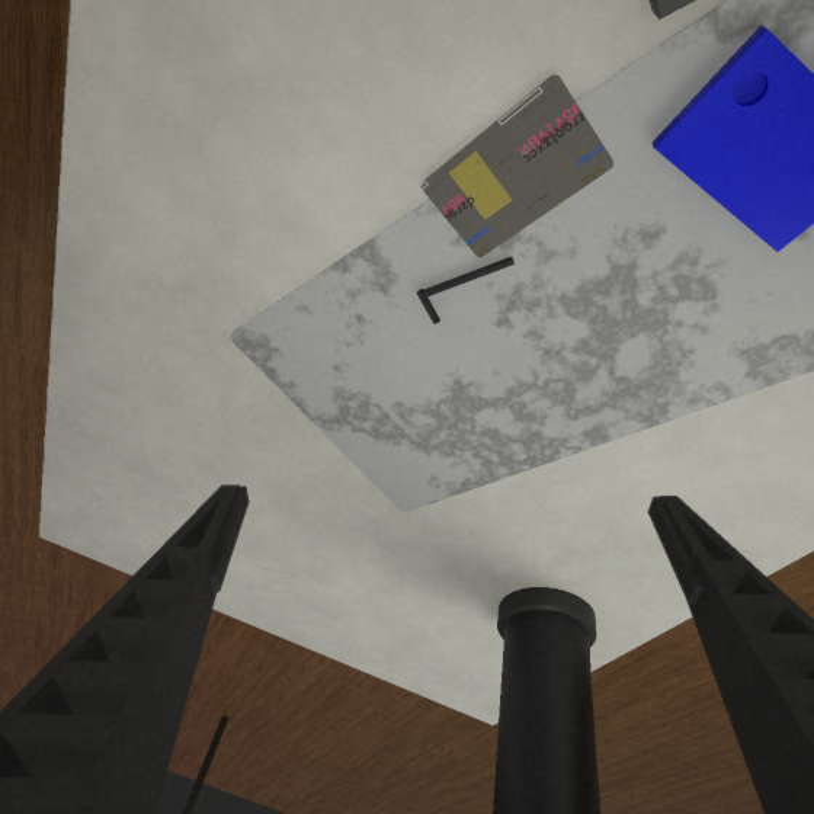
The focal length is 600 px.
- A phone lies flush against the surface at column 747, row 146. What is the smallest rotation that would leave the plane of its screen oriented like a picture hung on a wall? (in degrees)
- 90°.
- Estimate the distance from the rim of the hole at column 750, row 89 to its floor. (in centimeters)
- 0.6cm.
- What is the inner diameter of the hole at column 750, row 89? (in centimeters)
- 1.4cm.
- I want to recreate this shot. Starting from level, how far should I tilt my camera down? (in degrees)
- 48°.
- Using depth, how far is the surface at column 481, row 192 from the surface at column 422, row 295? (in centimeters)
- 7.1cm.
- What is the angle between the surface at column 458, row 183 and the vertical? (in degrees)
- 90°.
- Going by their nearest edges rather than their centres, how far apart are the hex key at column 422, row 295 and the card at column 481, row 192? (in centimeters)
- 0.5cm.
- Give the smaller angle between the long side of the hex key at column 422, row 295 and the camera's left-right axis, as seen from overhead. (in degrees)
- 28°.
